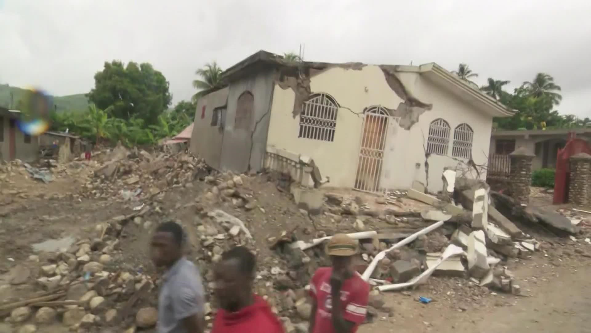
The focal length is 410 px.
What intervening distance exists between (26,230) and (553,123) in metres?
35.8

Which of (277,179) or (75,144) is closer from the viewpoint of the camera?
(277,179)

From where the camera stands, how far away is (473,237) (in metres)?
7.66

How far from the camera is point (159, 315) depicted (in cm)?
224

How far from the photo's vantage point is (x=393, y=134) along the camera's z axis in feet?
37.3

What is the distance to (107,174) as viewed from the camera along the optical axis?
16438 mm

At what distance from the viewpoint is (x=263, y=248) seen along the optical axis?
21.5 ft

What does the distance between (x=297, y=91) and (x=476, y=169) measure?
630cm

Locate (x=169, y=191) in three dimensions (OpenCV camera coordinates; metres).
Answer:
(-2.62, 0.52, 8.63)

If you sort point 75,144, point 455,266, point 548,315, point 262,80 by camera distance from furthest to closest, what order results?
point 75,144 → point 262,80 → point 455,266 → point 548,315

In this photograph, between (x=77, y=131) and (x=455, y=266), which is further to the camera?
(x=77, y=131)

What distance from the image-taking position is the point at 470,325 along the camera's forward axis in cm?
552

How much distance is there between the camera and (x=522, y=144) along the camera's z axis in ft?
77.9

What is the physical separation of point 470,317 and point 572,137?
14.2 metres

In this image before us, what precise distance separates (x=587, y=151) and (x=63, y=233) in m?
18.4

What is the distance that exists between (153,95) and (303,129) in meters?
27.0

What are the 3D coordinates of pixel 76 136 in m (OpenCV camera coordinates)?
(-14.34, -1.97, 27.12)

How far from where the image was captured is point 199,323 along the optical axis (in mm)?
2141

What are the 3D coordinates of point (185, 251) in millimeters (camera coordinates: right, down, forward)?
(-641, 496, 2410)

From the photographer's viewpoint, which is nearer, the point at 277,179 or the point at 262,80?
the point at 277,179

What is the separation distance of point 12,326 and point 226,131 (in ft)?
28.2

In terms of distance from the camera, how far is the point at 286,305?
551 centimetres

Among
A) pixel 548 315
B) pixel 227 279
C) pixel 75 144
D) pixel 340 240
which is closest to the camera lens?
pixel 227 279
